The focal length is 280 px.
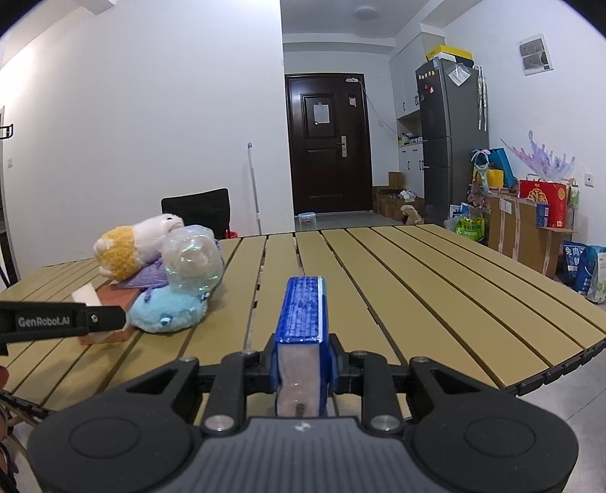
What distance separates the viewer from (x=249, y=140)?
1615 millimetres

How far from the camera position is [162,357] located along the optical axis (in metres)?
0.216

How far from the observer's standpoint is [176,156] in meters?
1.599

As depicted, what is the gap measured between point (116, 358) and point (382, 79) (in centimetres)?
459.4

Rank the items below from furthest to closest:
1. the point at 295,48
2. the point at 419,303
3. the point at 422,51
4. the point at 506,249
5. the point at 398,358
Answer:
the point at 295,48, the point at 422,51, the point at 506,249, the point at 419,303, the point at 398,358

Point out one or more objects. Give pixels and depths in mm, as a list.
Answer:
- blue packet [303, 311]: 128 mm

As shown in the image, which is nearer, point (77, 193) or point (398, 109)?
point (77, 193)

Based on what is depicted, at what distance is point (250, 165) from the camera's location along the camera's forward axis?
1.669 metres

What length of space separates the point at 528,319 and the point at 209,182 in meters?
1.803

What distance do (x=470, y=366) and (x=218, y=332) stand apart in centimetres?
22.0

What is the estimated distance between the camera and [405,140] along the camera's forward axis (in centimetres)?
352.5

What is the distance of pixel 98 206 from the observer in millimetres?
1637

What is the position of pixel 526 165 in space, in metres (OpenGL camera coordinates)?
(1.782, 0.870, -1.618)

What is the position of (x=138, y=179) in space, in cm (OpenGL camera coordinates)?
(-114.2, 64.9, -161.6)

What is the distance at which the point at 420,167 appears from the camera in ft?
10.539

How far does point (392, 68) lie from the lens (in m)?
3.264

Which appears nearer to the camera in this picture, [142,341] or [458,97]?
[142,341]

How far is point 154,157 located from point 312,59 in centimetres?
313.2
